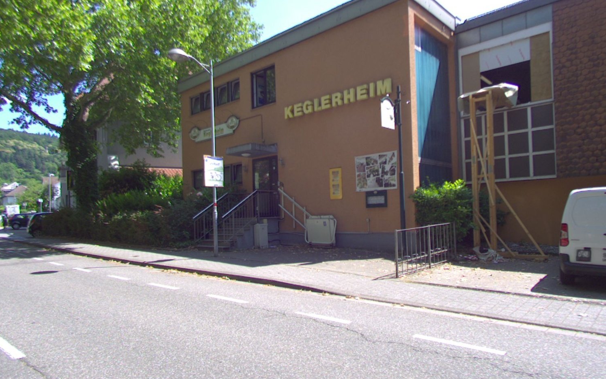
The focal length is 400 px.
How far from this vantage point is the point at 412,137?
37.4 feet

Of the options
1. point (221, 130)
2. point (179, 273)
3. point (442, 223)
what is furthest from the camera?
point (221, 130)

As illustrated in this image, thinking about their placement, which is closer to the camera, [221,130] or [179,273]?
[179,273]

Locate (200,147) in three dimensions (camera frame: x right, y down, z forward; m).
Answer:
(-4.66, -1.86, 18.64)

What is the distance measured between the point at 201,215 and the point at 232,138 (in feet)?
12.5

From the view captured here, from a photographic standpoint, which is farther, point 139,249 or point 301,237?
point 139,249

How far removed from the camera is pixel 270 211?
1671cm

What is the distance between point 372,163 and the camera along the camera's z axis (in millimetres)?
12235

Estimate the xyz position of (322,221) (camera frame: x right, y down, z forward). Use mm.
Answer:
(637, 1020, 13189)

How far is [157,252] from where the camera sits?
14.1m

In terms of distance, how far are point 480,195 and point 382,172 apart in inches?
151

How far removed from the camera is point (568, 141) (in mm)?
11156

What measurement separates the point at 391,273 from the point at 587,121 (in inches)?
277

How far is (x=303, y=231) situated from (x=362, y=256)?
2.75m

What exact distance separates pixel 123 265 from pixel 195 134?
27.0 ft

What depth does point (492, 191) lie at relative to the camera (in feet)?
43.3

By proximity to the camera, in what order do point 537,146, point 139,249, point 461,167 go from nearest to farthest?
point 537,146
point 461,167
point 139,249

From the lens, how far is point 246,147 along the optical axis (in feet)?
47.2

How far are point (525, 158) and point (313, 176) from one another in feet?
21.9

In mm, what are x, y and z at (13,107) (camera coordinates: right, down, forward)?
(-15209, -4187, 21891)

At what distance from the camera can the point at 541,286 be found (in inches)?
299

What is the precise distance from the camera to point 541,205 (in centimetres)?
1225

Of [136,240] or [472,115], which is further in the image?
[136,240]
